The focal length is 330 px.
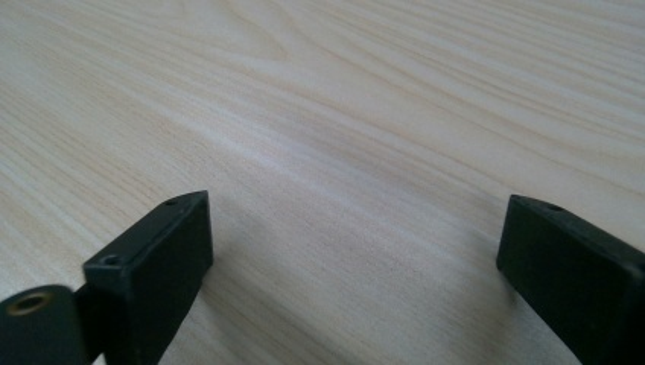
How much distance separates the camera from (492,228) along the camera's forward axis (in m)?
0.106

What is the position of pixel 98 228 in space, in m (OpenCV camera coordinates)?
(-0.072, 0.015, 0.105)

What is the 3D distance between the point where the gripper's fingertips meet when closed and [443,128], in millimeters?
47

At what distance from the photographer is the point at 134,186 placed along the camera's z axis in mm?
112

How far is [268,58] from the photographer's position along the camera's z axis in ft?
0.465

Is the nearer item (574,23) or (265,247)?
(265,247)

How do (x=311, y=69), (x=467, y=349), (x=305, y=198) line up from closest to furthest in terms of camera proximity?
(x=467, y=349) < (x=305, y=198) < (x=311, y=69)

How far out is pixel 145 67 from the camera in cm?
13.9

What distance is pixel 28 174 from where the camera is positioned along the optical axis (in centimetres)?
11.5

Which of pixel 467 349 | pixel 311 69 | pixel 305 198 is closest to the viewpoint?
pixel 467 349

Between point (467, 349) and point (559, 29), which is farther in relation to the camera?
point (559, 29)

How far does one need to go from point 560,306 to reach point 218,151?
0.352ft

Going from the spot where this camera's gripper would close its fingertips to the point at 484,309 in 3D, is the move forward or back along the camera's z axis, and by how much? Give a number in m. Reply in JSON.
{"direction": "back", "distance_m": 0.018}

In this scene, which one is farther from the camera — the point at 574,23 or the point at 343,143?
the point at 574,23

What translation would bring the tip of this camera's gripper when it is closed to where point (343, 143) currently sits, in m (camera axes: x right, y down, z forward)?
(-0.001, -0.021, 0.009)

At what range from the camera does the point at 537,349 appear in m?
0.089

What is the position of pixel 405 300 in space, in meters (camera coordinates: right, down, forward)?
(0.024, 0.034, 0.095)

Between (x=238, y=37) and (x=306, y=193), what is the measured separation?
85mm

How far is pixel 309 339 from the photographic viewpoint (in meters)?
0.090

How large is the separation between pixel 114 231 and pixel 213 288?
3.8 centimetres

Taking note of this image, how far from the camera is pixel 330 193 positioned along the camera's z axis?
11.1 cm

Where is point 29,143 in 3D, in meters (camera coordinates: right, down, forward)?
(-0.108, -0.014, 0.121)

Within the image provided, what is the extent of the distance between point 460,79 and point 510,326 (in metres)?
0.094

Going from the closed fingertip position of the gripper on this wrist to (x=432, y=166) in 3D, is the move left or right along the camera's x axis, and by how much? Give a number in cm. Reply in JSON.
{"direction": "right", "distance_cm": 3.0}

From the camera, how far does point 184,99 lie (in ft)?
0.429

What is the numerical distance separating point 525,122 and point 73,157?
0.551 feet

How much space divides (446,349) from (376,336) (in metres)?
0.019
